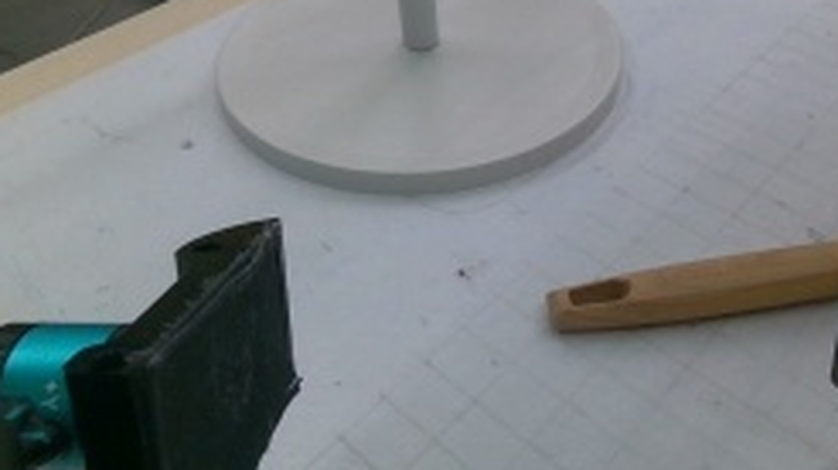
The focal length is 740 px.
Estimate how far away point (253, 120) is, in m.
0.342
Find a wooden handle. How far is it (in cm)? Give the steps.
Position in the image: (744, 284)
Endpoints: (696, 264), (703, 318)
Apparent size = √((703 − 696)² + (318 − 264)²) = 54 px
True size ≈ 1.9 cm
Depth = focal length × true size / apparent size = 740 × 1.9 / 54 = 26.0 cm
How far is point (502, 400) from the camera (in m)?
0.250
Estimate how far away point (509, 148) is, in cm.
32.7
